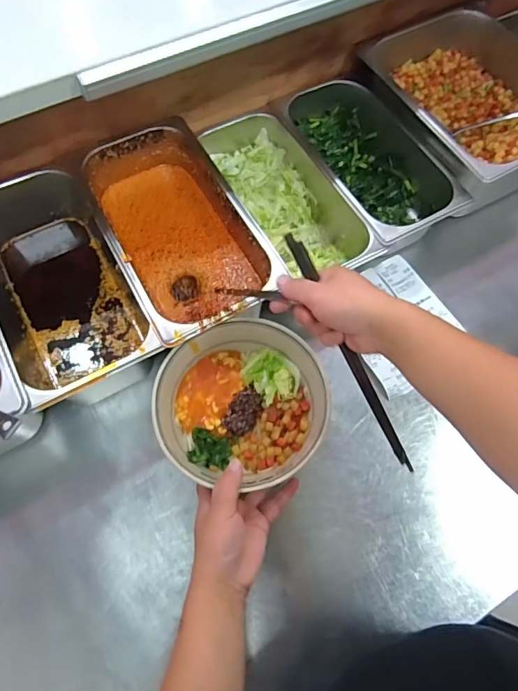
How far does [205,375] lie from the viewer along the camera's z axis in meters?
0.583

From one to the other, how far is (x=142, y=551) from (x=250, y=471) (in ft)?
0.550

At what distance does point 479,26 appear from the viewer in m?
0.742

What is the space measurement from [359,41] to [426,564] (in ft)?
2.509

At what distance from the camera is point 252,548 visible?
49.1 centimetres

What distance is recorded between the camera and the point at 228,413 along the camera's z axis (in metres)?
0.564

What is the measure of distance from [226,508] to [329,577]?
0.668 ft

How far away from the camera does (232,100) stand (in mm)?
709

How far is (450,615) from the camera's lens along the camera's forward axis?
556mm

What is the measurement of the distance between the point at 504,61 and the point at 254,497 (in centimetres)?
80.8

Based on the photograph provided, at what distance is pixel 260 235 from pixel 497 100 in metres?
0.533

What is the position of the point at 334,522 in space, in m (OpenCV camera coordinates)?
(0.096, 0.227, 0.604)

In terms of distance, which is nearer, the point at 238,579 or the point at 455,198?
the point at 238,579

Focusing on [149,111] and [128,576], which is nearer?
[128,576]

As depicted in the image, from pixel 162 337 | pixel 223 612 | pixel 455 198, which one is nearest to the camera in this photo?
pixel 223 612

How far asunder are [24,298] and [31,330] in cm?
5.5

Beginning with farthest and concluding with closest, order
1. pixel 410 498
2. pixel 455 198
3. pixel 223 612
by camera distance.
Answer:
pixel 455 198 → pixel 410 498 → pixel 223 612

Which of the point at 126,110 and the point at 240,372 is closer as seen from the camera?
the point at 240,372

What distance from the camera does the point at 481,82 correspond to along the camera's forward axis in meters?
0.793

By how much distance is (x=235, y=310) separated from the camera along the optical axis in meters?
0.550

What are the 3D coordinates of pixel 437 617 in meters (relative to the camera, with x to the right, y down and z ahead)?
(0.210, 0.320, 0.555)

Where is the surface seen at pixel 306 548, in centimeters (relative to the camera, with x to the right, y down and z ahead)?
(6.0, 25.8, 60.2)

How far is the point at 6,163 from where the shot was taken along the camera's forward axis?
613mm
